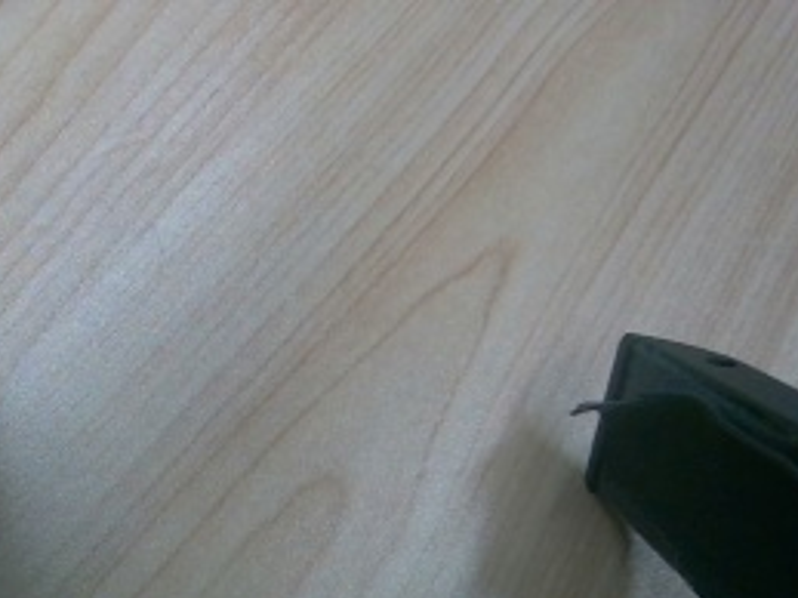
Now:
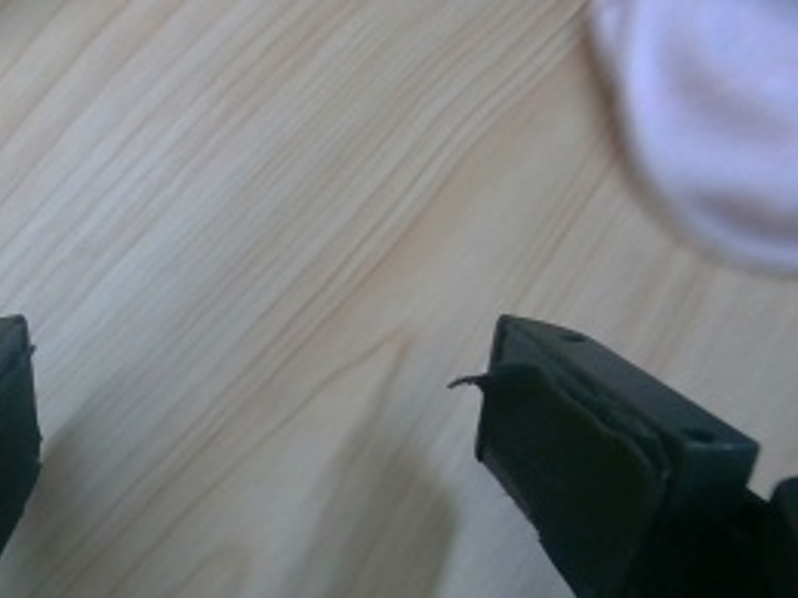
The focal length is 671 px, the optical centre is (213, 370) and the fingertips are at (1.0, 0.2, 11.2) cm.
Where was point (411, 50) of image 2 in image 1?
out of view
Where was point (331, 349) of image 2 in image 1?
[423, 269]
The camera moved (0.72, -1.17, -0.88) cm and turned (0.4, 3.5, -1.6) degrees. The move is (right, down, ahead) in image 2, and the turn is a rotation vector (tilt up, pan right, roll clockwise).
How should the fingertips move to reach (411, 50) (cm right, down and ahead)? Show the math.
Match in image 1: out of view, so can't triangulate
Depth ≈ 15.1 cm
Right of the camera = (x - centre x) · depth / focal length = (411 - 213) · 15.1 / 671 = 4.5 cm
Down from the camera = (y - centre y) · depth / focal length = (50 - 370) · 15.1 / 671 = -7.2 cm
From the fingertips = (right, down, depth) - fingertips = (4.5, -7.2, 15.1) - (1.0, 0.2, 11.2) = (3.5, -7.4, 3.9) cm
If I closed now, would that point be between the fingertips? no
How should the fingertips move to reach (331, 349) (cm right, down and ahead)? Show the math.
Match in image 1: (423, 269)
Lens distortion: small
With the camera's turn undone = (423, 269) rotated by (-0.4, -3.5, 1.6) degrees = (381, 281)
Parallax in y = 281 - 349 = -68 px
Pixels from centre = 281 - 370 = -89 px
Depth = (focal length · move down - pixels from centre · move ahead) / parallax = (671 · (-1.17) - (-89) · (-0.88)) / (-68) = (-785.07 - 78.32) / (-68) = -863.39 / (-68) = 12.7 cm
Right of the camera = (x - centre x) · depth / focal length = (331 - 213) · 12.7 / 671 = 2.2 cm
Down from the camera = (y - centre y) · depth / focal length = (349 - 370) · 12.7 / 671 = -0.4 cm
From the fingertips = (right, down, depth) - fingertips = (2.2, -0.4, 12.7) - (1.0, 0.2, 11.2) = (1.2, -0.6, 1.5) cm
If I closed now, would that point be between the fingertips? no
